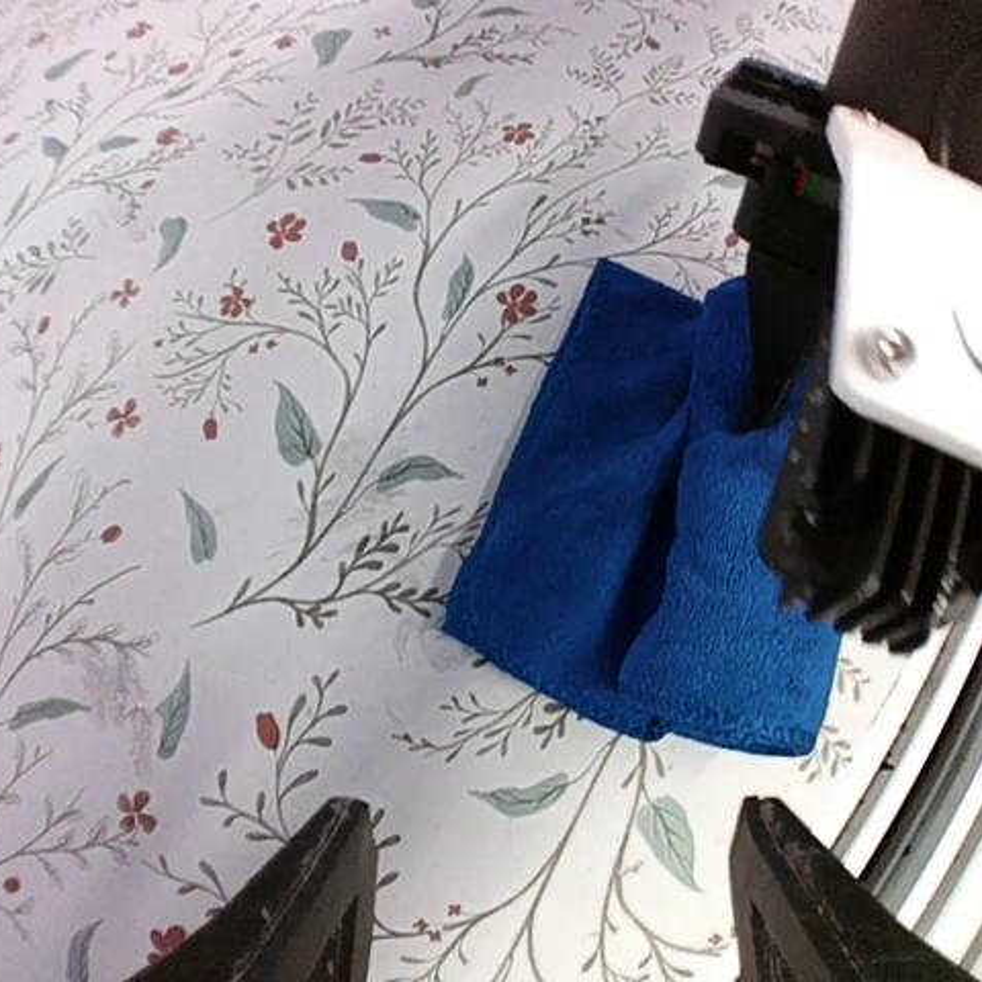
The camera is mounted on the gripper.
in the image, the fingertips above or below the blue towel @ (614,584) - below
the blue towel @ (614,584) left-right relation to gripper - right
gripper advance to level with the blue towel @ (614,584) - 10 centimeters
